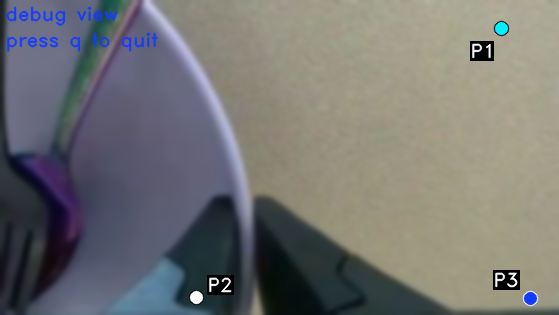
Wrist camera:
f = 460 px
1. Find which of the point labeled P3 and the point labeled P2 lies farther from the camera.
The point labeled P3 is more distant.
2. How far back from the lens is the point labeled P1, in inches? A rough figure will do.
Around 7 inches.
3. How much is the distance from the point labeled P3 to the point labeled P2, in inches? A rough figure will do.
Best guess: 6 inches.
